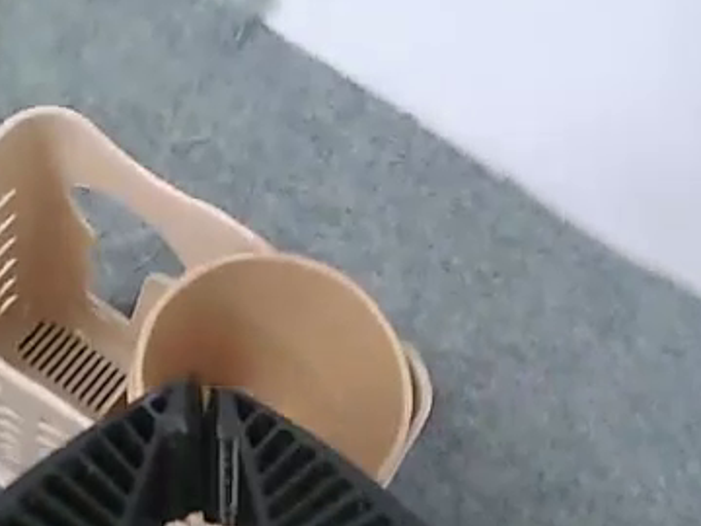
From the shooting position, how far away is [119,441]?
0.115 metres

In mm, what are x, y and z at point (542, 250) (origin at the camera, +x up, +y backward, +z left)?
(7, -499, -106)

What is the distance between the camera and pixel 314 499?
10.5 cm

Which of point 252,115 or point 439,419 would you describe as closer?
point 439,419

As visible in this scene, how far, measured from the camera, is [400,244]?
469 millimetres

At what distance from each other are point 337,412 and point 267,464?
0.514 feet

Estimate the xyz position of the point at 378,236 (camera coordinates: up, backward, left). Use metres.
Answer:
(0.014, -0.467, -0.015)

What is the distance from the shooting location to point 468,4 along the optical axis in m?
0.449

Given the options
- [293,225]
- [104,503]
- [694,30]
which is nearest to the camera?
[104,503]

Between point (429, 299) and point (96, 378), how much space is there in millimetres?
183

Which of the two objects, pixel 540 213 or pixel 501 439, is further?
pixel 540 213

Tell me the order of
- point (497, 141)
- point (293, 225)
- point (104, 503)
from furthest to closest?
point (497, 141) → point (293, 225) → point (104, 503)

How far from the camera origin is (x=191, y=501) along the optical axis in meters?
0.123

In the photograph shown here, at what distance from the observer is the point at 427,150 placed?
1.658 feet

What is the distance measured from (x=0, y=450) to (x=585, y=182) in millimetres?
334

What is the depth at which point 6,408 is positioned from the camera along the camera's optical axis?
0.835 feet

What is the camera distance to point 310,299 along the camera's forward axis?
25.5 cm

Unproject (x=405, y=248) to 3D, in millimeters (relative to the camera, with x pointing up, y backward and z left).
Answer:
(8, -469, -29)

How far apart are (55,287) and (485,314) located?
229 mm

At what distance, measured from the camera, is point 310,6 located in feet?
1.608

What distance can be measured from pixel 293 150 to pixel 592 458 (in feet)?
0.719

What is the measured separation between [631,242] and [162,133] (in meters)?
0.268

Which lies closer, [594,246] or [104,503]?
[104,503]
